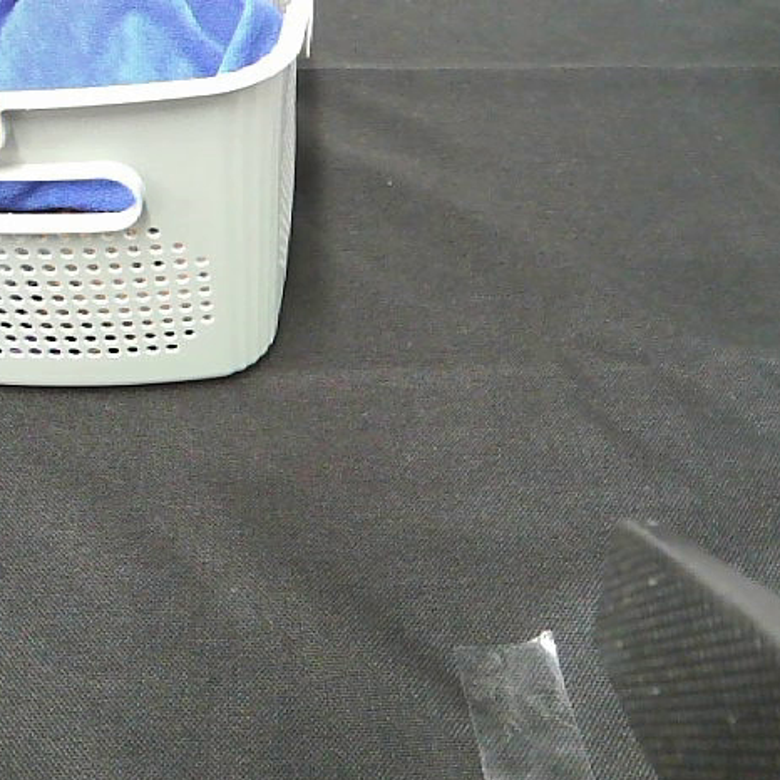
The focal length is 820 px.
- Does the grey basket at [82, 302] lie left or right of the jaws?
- left
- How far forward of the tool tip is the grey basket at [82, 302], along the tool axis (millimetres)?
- 306 millimetres
